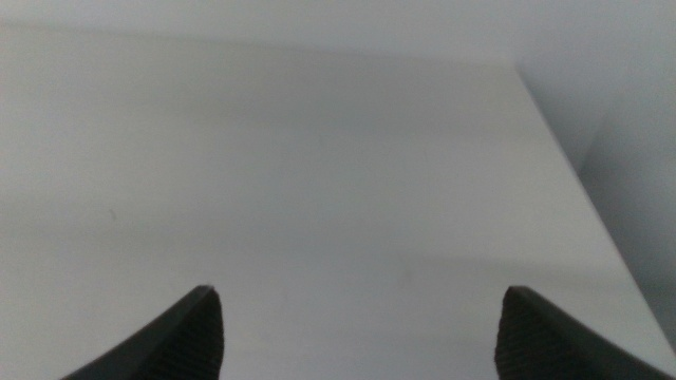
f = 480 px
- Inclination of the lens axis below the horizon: 39 degrees
